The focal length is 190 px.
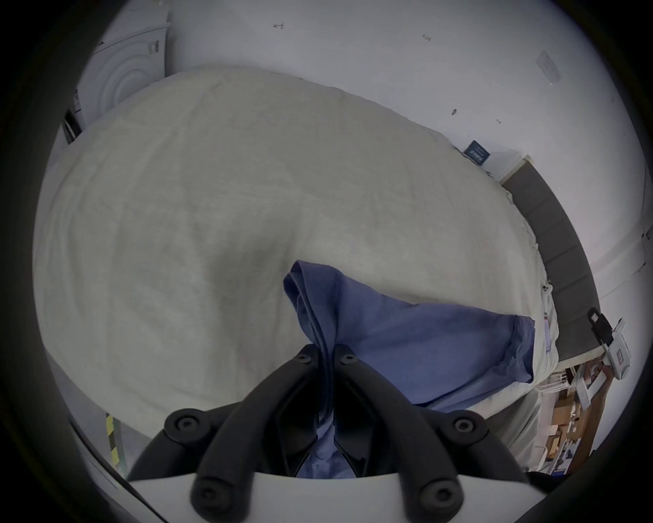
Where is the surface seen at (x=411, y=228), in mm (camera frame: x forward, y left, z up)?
(307, -145, 57)

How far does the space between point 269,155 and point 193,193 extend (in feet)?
0.453

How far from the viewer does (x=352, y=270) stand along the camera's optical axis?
23.6 cm

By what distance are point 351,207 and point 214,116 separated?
0.361 m

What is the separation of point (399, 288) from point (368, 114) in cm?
61.2

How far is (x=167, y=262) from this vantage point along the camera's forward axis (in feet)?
0.548

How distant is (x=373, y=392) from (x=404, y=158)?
512mm

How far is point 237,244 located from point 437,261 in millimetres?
308

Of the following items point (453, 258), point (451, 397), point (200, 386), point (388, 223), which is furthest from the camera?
point (453, 258)

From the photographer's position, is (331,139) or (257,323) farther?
(331,139)

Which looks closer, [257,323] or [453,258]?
[257,323]

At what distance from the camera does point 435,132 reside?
78.7 cm

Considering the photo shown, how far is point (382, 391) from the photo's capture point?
0.062m

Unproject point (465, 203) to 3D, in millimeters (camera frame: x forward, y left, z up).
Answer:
(447, -399, 170)

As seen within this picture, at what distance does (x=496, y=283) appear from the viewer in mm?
353

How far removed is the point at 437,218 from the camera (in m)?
0.352

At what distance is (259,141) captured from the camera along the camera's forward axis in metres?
0.285

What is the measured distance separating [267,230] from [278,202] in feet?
0.155

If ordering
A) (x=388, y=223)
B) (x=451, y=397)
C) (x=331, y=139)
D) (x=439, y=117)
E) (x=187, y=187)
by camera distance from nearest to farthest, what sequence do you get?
(x=451, y=397)
(x=187, y=187)
(x=388, y=223)
(x=331, y=139)
(x=439, y=117)

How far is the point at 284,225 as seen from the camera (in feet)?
0.764

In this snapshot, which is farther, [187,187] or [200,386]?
[187,187]

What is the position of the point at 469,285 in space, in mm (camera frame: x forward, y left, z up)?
(309, -277, -45)

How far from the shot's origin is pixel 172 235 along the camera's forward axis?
180mm
